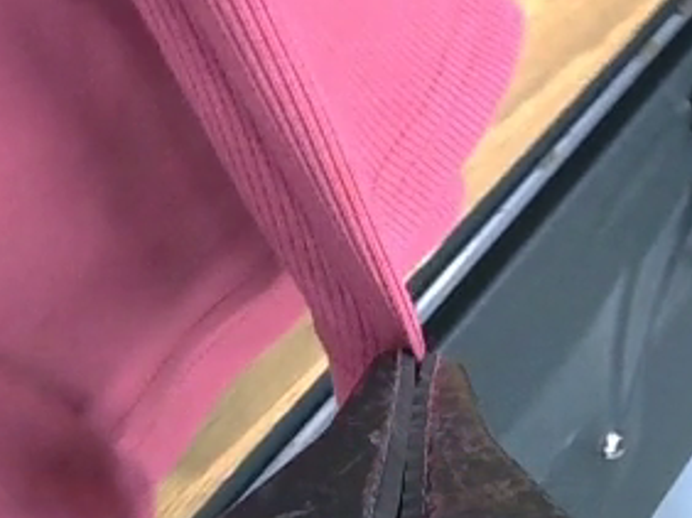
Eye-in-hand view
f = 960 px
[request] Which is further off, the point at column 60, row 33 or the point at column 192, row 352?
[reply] The point at column 192, row 352.
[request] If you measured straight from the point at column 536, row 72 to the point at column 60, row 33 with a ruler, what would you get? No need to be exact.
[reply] 0.12m.
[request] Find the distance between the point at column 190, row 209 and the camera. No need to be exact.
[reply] 0.18m.
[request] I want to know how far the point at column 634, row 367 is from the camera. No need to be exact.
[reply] 0.29m.
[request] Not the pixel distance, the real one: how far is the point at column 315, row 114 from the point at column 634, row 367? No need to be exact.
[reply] 0.18m.
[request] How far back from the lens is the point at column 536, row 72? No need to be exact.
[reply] 0.24m.
